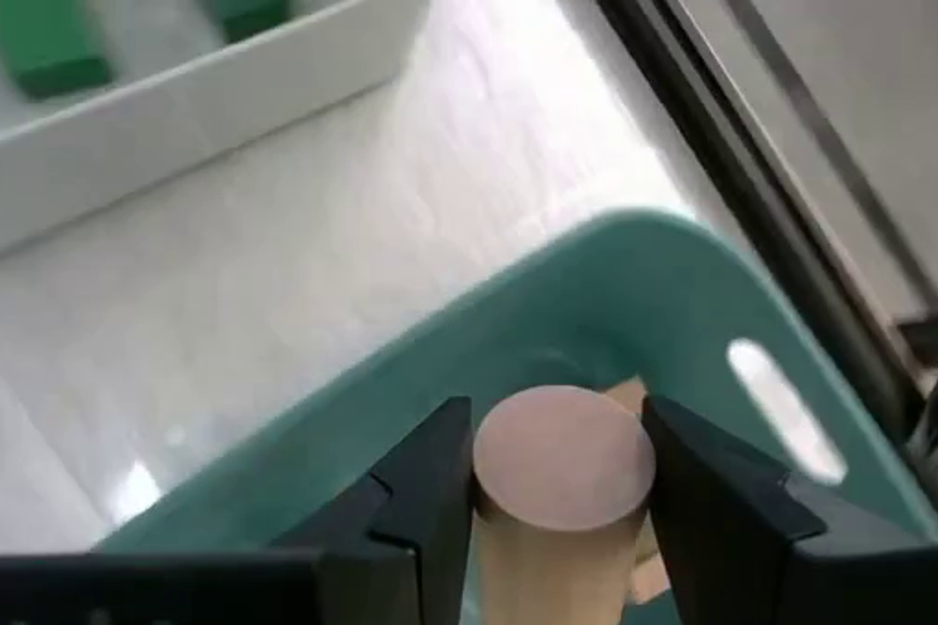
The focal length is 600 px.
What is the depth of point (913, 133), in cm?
125.7
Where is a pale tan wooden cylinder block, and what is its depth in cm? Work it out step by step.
Position in the image: (564, 463)
Opposite edges: (476, 524), (640, 524)
Size in the image = 640 - 476 = 164 px
Actual size ≈ 2.5 cm
Depth = focal length · actual size / size in the image = 600 · 2.5 / 164 = 9.1 cm
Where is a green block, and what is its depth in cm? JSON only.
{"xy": [45, 37], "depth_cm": 16.7}
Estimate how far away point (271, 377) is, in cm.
18.2
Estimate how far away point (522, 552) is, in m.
0.090
